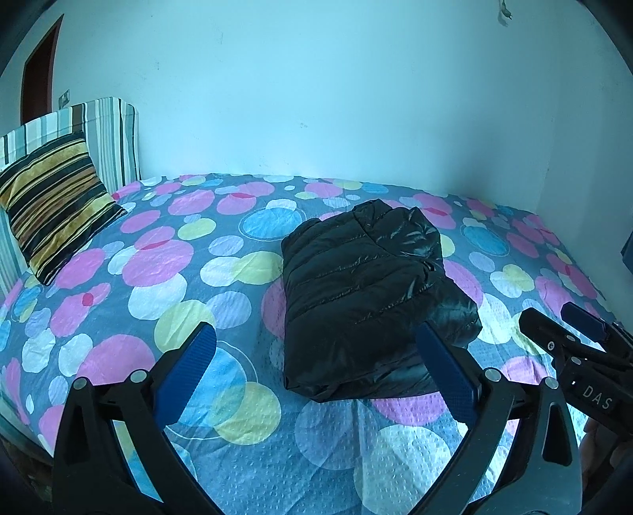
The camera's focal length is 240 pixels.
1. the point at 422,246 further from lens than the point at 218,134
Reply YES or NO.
NO
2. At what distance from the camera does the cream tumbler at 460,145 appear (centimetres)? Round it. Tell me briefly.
This photo doesn't show any cream tumbler.
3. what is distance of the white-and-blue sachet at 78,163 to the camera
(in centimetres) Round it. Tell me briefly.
I can't spot any white-and-blue sachet.
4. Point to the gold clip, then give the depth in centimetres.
This photo doesn't show any gold clip.
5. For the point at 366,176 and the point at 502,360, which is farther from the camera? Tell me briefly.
The point at 366,176, I'd say.
